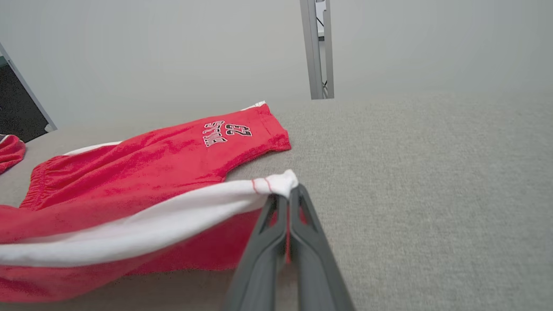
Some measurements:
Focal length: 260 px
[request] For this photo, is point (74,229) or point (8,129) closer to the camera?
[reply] point (74,229)
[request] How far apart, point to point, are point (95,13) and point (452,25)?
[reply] 0.923 metres
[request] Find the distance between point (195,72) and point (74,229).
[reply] 0.709 metres
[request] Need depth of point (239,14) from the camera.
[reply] 0.676 metres
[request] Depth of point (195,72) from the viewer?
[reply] 0.782 metres
